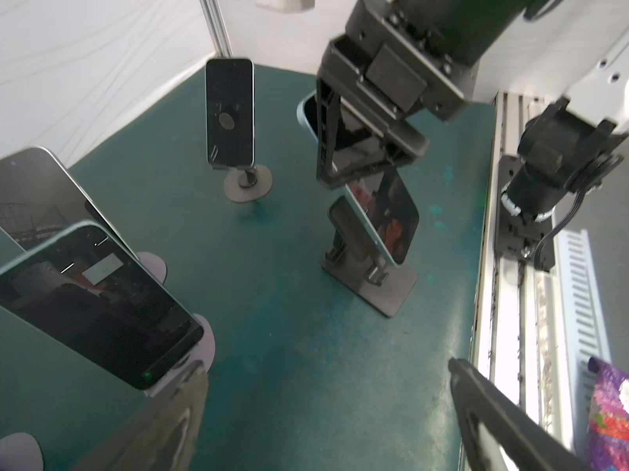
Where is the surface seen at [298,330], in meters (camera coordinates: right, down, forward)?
(-0.018, 0.105, 0.318)

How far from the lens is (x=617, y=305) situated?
0.30 meters

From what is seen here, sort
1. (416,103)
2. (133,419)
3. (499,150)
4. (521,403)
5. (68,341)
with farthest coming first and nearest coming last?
(499,150) → (521,403) → (68,341) → (416,103) → (133,419)

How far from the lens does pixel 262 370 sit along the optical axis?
0.982 ft

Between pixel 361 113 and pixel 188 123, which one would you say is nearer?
pixel 361 113

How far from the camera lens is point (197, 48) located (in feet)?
2.30

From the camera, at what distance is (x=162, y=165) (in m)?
0.50

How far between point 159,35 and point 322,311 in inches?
26.85

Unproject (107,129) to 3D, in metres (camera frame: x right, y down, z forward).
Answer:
(-0.426, -0.206, 0.563)

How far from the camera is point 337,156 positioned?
0.20m

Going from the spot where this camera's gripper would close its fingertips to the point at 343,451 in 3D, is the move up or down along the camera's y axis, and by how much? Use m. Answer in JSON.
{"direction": "down", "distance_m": 0.145}

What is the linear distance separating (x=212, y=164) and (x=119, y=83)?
0.36m

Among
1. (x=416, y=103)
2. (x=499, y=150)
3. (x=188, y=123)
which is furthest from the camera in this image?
(x=188, y=123)

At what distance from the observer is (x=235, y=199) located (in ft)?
1.43

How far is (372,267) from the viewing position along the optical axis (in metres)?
0.29

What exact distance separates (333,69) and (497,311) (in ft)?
1.06

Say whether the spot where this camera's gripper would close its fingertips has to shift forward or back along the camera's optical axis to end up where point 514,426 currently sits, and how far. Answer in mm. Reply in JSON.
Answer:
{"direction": "back", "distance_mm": 32}

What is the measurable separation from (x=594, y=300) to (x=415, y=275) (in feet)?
0.70

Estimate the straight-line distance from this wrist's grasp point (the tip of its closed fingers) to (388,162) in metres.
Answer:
0.12

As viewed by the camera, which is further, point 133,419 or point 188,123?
point 188,123

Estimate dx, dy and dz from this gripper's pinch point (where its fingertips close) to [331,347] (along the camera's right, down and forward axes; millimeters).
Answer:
(16, 72, 208)

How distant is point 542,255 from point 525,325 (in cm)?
9.6

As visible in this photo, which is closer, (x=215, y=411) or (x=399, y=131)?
(x=399, y=131)

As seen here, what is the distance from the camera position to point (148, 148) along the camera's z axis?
523 millimetres

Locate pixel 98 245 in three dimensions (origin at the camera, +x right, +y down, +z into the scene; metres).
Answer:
(-0.159, 0.006, 0.204)

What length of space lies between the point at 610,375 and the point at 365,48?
1.167ft

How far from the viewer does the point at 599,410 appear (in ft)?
0.77
